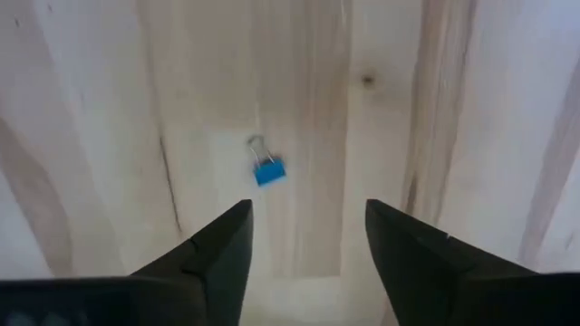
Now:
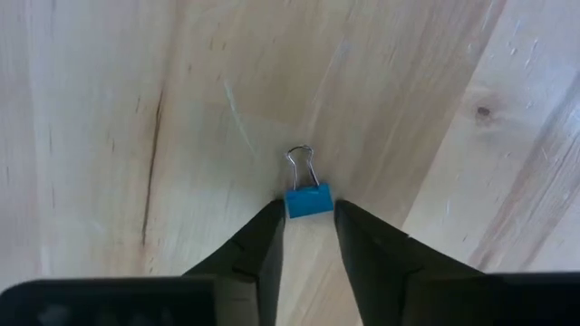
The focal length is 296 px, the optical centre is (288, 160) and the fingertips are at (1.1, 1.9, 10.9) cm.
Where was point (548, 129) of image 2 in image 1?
[417, 81]
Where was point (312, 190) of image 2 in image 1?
[270, 162]
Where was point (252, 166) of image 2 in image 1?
[230, 157]
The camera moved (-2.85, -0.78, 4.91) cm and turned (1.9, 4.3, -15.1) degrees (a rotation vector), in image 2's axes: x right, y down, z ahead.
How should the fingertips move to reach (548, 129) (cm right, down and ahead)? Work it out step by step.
Match in image 1: (417, 81)
Lens distortion: small
Without the rotation = (417, 81) rotated by (-1.9, -4.3, 15.1) degrees = (405, 126)
Parallax in x = 405 - 548 = -143 px
Pixels from centre = 405 - 288 = 117 px
Depth = (focal length * move right - pixels from centre * move ahead) / parallax = (296 * (-2.85) - 117 * 4.91) / (-143) = (-843.6 - 574.47) / (-143) = -1418.07 / (-143) = 9.9 cm
Right of the camera ~ 8.9 cm
Down from the camera ~ -1.1 cm
Offset = (right, down, depth) - fingertips = (8.9, -1.1, 9.9) - (1.1, 1.9, 10.9) = (7.8, -3.0, -1.0) cm
Is that point where the fingertips would close? no
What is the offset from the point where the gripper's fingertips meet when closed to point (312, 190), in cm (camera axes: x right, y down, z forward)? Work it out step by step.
Match in image 1: (270, 162)
Lens distortion: small
Without the rotation = (270, 162) rotated by (-1.9, -4.3, 15.1) degrees = (247, 164)
Parallax in x = 247 - 312 = -65 px
Pixels from centre = 247 - 288 = -41 px
Depth = (focal length * move right - pixels from centre * move ahead) / parallax = (296 * (-2.85) - (-41) * 4.91) / (-65) = (-843.6 - (-201.31)) / (-65) = -642.29 / (-65) = 9.9 cm
Right of the camera = (x - centre x) * depth / focal length = (312 - 288) * 9.9 / 296 = 0.8 cm
Down from the camera = (y - centre y) * depth / focal length = (190 - 160) * 9.9 / 296 = 1.0 cm
Offset = (right, down, depth) - fingertips = (0.8, 1.0, 9.9) - (1.1, 1.9, 10.9) = (-0.3, -0.9, -1.0) cm
Is that point where the fingertips would close? maybe
